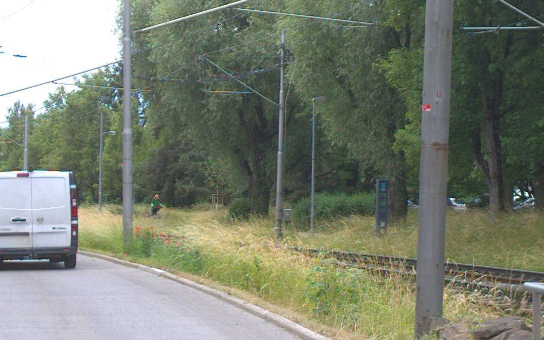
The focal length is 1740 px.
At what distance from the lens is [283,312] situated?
20.5 meters

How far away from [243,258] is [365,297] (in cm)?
656

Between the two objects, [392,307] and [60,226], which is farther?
[60,226]

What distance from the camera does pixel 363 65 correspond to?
74.7m

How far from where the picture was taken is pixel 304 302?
72.0 ft

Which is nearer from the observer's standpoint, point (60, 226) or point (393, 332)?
point (393, 332)

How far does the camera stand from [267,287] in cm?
2481

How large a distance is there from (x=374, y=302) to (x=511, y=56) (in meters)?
38.7

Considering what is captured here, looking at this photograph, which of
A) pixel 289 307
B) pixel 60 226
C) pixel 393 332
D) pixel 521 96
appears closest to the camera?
pixel 393 332

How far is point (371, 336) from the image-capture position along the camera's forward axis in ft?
58.3

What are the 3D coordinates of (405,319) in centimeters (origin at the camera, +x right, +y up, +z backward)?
(132, -148, -1730)

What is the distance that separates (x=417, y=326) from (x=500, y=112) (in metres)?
41.9

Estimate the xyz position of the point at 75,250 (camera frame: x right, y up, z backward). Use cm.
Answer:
(-376, -153, -3323)

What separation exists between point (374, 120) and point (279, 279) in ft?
172

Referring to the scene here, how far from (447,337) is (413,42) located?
197 ft

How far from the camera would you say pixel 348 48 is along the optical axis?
74893 millimetres

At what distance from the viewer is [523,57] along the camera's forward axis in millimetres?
59733

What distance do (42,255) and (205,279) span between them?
5.83 m

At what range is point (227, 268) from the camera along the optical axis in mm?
28636

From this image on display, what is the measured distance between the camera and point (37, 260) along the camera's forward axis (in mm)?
33920

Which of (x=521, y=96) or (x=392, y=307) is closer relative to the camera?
(x=392, y=307)

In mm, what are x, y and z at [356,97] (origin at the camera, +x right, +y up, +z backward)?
(3649, 3108, -75510)

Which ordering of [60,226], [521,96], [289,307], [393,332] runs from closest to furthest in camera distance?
[393,332] → [289,307] → [60,226] → [521,96]
